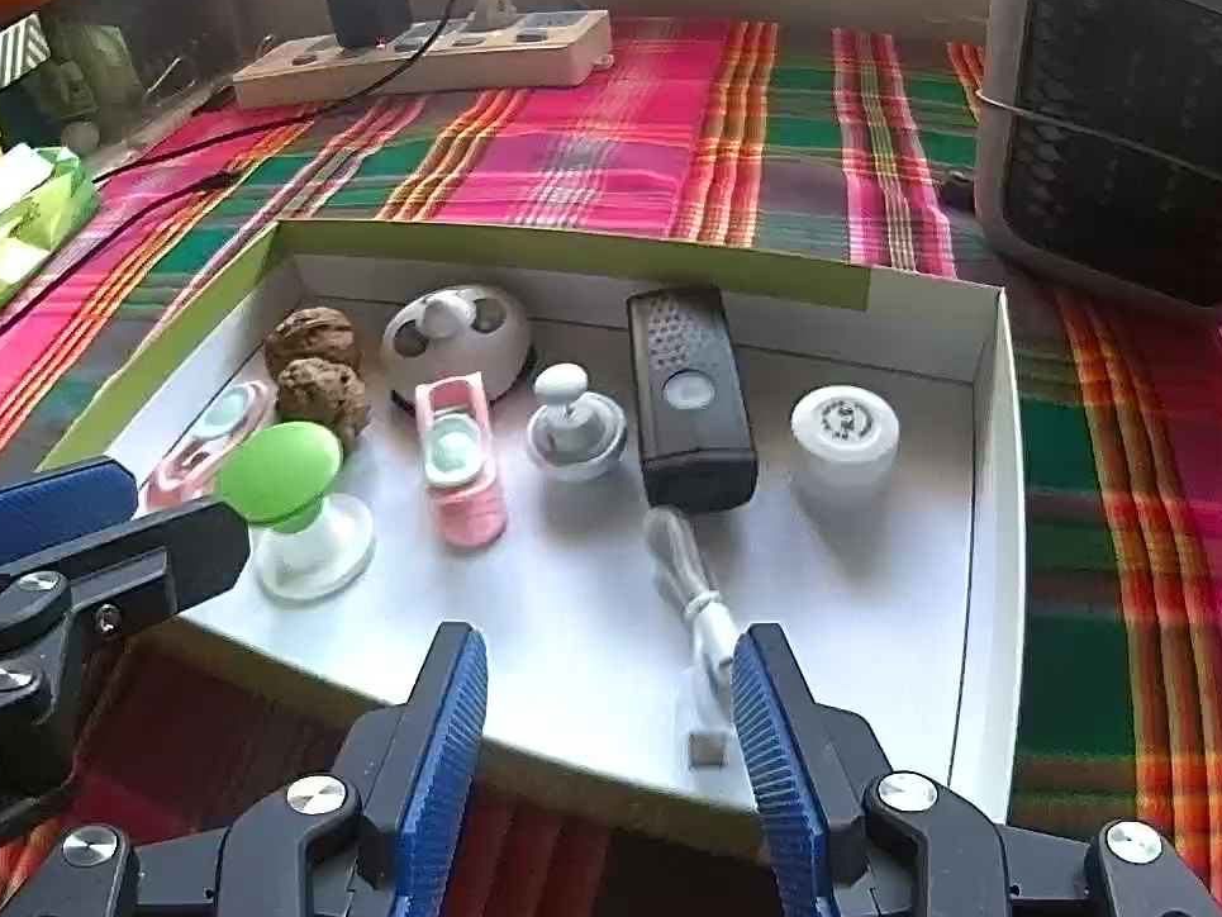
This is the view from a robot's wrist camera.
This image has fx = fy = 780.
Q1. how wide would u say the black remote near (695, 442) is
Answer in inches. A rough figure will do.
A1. about 1 in

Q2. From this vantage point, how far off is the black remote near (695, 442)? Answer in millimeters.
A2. about 178 mm

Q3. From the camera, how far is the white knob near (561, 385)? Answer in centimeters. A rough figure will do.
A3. about 18 cm

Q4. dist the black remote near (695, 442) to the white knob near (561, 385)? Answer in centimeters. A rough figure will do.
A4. about 3 cm

